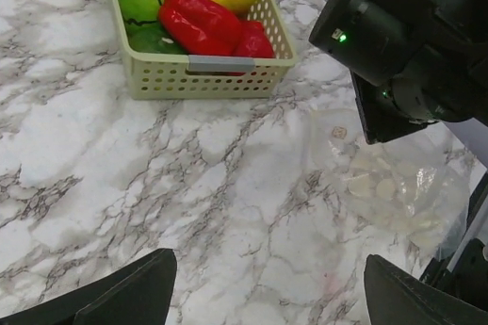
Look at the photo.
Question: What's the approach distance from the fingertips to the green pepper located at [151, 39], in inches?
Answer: 13.9 inches

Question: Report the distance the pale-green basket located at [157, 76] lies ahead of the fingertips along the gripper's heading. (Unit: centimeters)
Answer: 31.7 centimeters

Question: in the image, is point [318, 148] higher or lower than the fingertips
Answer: Higher

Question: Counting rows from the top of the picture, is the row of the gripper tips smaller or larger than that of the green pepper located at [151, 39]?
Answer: Larger

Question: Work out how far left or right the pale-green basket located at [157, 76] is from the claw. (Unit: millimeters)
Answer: Left: 138 millimeters

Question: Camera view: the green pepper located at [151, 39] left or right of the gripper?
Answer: Left

